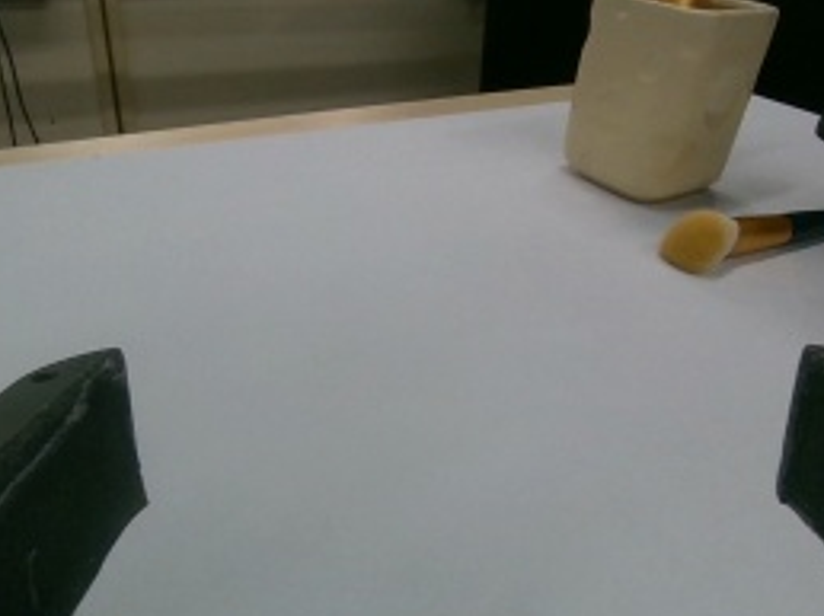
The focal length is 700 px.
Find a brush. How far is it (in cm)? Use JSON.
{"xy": [710, 237], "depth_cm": 34.0}
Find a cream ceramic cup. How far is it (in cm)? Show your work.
Location: (669, 65)
Edges: (641, 198), (685, 9)
Span in pixels = √((685 - 641)² + (198 - 9)²) = 194 px
Actual span ≈ 10.3 cm
Distance from the camera = focal length · actual span / span in pixels = 700 · 10.3 / 194 = 37.2 cm
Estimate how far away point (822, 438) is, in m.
0.087
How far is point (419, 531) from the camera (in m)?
0.200
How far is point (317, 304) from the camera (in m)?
0.297
